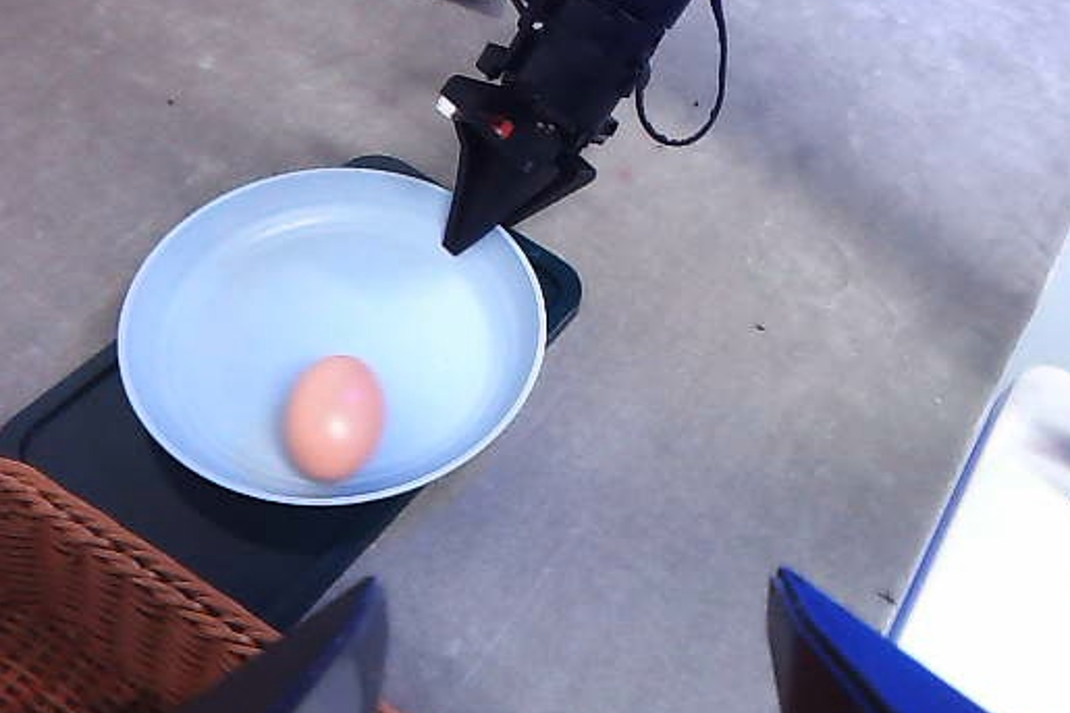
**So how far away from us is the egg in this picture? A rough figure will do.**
441 millimetres

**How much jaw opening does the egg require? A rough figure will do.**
44 millimetres

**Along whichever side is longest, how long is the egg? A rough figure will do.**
62 millimetres

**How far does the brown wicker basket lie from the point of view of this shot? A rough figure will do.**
385 millimetres

